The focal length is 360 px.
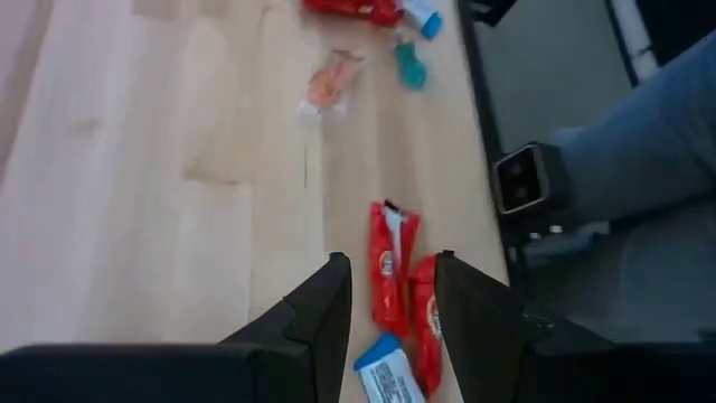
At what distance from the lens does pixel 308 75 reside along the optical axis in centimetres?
28.1

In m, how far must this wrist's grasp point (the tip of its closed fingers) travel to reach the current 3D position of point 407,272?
0.135

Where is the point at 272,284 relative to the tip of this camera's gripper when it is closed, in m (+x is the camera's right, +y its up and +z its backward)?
(-0.065, -0.030, -0.114)

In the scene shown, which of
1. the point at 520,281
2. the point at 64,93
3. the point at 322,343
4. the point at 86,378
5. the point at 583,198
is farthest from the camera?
the point at 520,281

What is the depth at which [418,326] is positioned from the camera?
0.225m

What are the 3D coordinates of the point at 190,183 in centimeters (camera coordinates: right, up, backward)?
(-10.8, 1.4, -22.8)

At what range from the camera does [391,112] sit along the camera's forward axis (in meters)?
0.294

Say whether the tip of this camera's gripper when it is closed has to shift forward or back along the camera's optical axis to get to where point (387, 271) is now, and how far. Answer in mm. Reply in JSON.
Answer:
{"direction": "forward", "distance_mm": 122}

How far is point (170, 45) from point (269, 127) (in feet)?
0.296

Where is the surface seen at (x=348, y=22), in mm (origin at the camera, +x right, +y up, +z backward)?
(-11, 157, -311)

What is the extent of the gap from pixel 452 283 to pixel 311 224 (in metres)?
0.165

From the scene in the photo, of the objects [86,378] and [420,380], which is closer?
[86,378]

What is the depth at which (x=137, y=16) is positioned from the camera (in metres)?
0.253

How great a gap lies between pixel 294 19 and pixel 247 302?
22.5cm

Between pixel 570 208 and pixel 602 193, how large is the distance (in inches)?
1.00

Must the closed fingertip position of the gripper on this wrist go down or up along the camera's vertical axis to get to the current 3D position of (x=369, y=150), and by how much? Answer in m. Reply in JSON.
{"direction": "up", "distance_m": 0.060}

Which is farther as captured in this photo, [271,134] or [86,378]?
[271,134]

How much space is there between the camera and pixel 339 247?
24.4cm

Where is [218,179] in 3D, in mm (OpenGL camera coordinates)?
(-92, 16, -234)

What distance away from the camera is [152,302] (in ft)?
0.659

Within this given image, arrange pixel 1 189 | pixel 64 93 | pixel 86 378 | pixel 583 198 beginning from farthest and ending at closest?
pixel 583 198 > pixel 64 93 > pixel 1 189 > pixel 86 378

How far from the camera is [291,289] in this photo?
0.742ft

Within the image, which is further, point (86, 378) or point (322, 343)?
point (322, 343)

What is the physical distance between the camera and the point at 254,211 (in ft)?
0.770

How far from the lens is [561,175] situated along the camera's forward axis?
25.6cm

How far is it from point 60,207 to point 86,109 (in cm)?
6.5

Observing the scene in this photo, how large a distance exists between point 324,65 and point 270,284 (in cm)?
17.6
